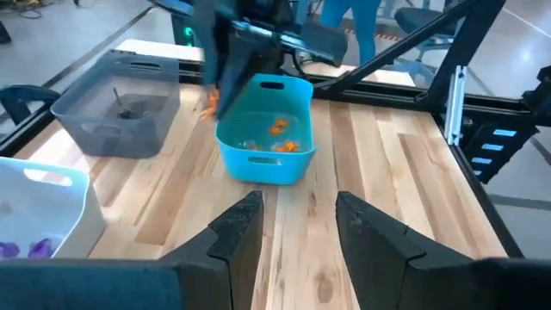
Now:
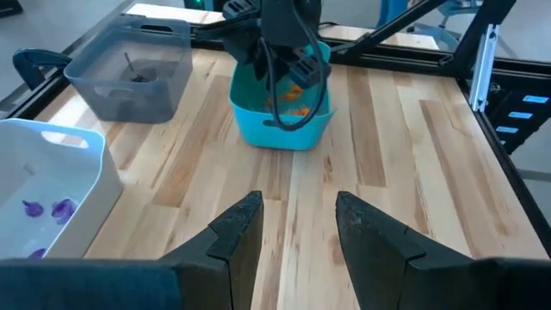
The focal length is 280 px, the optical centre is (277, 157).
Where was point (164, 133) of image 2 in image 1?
[150, 169]
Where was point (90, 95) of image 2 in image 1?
[76, 130]
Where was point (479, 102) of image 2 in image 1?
[454, 136]
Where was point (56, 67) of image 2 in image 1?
[43, 102]
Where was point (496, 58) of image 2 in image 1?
[466, 95]
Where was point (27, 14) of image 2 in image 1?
[16, 43]
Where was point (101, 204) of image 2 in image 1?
[81, 244]
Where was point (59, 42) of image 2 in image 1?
[46, 71]
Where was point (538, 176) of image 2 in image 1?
[516, 202]
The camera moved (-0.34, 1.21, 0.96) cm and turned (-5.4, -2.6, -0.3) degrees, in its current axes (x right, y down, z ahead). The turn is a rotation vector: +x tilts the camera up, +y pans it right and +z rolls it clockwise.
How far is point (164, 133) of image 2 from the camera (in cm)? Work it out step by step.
Match in image 1: (150, 169)
Lens distortion: small
Corrected for the turn = (150, 169) rotated by (5.4, 2.6, 0.3) degrees = (165, 142)
Shift in y = 142 - 133 = 9 px, too small to triangulate
Depth ≈ 42.7 cm
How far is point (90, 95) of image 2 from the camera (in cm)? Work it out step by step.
Match in image 1: (76, 130)
Lens distortion: small
Corrected for the turn = (76, 130) rotated by (5.4, 2.6, 0.3) degrees = (92, 103)
Shift in y = 103 - 95 = 8 px, too small to triangulate
Depth ≈ 39.3 cm
